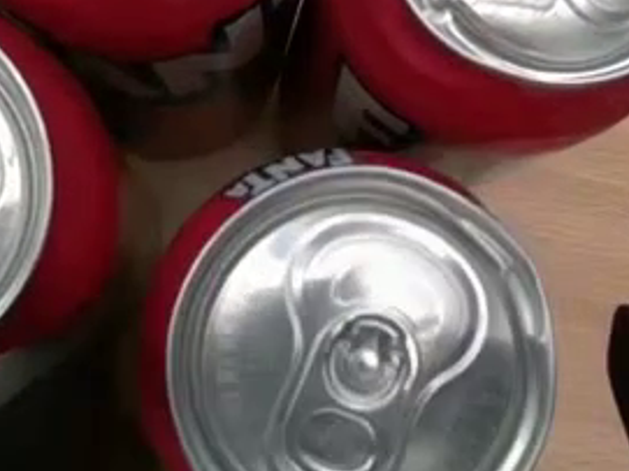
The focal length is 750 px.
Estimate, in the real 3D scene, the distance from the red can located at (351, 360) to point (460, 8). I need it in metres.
0.052 metres
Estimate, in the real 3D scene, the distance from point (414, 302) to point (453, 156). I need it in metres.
0.043 metres
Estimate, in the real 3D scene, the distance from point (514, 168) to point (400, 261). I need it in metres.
0.145 metres
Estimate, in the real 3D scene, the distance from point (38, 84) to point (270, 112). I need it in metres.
0.125 metres
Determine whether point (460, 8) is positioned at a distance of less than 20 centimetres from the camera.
Yes
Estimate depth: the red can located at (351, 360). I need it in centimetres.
10.0 centimetres
